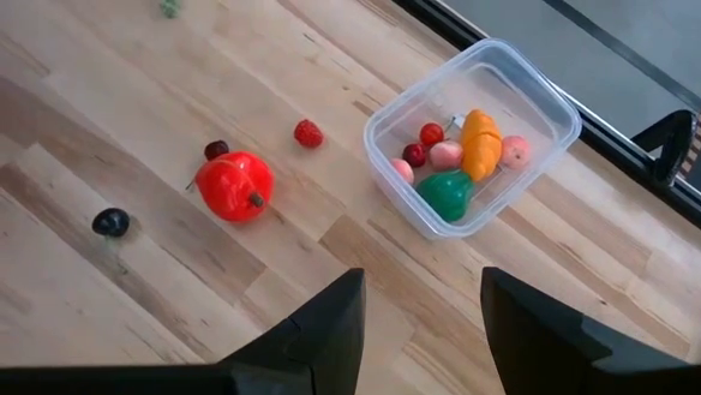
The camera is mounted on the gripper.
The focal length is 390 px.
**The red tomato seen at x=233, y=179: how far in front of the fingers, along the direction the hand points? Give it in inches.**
8 inches.

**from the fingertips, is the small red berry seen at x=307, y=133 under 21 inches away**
Yes.

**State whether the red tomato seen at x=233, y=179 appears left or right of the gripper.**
Left.

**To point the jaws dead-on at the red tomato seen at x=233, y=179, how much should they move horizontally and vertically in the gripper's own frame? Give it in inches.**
5 inches to the left / 1 inch down.

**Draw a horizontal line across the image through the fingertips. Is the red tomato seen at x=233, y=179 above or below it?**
The red tomato seen at x=233, y=179 appears above the fingertips in the image.

